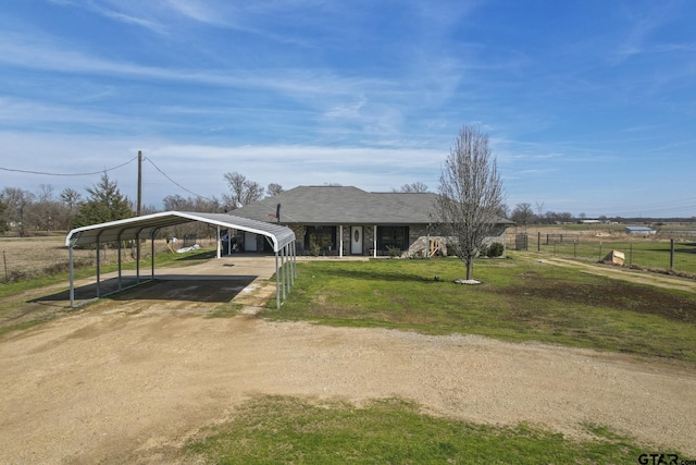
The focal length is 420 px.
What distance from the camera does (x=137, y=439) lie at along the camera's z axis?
4758mm

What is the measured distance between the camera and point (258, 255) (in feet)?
91.4

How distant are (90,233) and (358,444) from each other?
453 inches

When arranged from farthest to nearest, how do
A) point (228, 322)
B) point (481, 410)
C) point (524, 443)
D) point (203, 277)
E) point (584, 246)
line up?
point (584, 246) → point (203, 277) → point (228, 322) → point (481, 410) → point (524, 443)

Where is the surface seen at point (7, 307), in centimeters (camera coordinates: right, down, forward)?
(-960, 211, 1191)

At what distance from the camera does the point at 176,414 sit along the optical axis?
5383 millimetres

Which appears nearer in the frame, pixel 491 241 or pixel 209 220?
pixel 209 220

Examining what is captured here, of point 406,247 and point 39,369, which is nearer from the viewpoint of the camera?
point 39,369

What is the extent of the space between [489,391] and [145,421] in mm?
4667

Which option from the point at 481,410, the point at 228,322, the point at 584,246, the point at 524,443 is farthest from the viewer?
the point at 584,246

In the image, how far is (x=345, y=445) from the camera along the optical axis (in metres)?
4.55

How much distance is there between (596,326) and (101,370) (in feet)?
35.4

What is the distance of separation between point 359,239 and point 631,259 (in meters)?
16.6

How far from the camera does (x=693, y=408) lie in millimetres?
5613

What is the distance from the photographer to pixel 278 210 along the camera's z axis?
91.5 feet

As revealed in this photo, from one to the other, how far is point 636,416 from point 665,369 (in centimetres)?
246

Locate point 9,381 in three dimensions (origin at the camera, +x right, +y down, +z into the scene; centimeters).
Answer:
(-523, 230, 653)

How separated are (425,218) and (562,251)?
46.4 feet

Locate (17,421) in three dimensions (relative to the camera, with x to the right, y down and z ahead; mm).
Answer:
(-4053, 2324, 5191)

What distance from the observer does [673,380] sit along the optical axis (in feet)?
21.9

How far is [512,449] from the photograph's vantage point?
4.50 meters

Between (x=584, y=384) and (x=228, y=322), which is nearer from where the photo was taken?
(x=584, y=384)

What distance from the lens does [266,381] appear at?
21.6 feet
